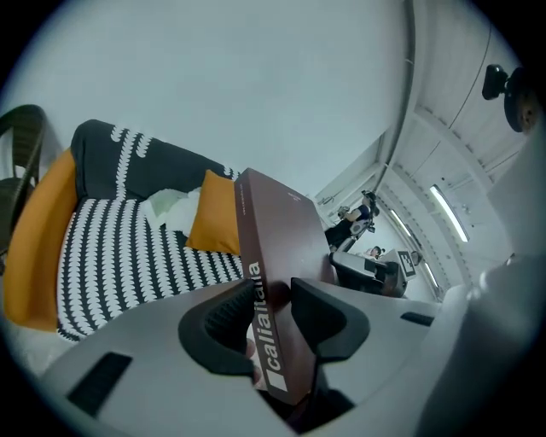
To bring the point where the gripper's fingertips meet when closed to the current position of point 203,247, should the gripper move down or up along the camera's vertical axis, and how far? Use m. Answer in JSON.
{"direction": "down", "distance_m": 0.107}

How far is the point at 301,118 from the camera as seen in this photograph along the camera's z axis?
0.78 m

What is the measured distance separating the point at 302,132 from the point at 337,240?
1748 mm

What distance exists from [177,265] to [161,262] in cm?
6.6

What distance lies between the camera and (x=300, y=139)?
94.3cm

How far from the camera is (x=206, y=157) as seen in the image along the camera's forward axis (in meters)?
0.68

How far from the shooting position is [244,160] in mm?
853

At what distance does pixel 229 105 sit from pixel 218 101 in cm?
6.1

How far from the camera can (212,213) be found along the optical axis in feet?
1.89

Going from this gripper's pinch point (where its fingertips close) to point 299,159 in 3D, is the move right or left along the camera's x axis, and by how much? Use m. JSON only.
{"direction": "right", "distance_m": 0.254}

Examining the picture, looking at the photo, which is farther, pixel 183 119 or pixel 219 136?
pixel 219 136

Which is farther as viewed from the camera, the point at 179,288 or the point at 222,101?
the point at 222,101

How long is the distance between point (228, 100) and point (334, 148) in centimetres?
118.6

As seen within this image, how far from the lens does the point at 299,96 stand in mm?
633

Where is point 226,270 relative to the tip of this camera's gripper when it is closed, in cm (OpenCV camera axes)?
(-24.6, 23.9, 51.5)

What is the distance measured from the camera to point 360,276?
0.553 feet

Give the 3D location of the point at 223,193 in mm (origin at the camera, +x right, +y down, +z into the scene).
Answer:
(-246, -111, 622)

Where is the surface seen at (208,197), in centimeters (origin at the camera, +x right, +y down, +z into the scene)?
(-30.3, -8.5, 57.8)

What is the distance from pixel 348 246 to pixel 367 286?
2.06 m

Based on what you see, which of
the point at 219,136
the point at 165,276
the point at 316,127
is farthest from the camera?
the point at 316,127

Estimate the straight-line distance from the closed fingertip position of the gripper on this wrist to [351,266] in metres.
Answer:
0.14

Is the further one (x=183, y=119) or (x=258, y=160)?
(x=258, y=160)

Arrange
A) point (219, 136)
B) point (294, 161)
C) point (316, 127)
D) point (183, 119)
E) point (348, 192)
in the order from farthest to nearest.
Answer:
point (348, 192) → point (294, 161) → point (316, 127) → point (219, 136) → point (183, 119)

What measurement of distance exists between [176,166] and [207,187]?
20.6cm

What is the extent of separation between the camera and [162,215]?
498mm

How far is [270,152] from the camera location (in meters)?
0.91

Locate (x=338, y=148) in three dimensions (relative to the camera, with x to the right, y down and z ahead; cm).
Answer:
(74.6, -75.8, 126.1)
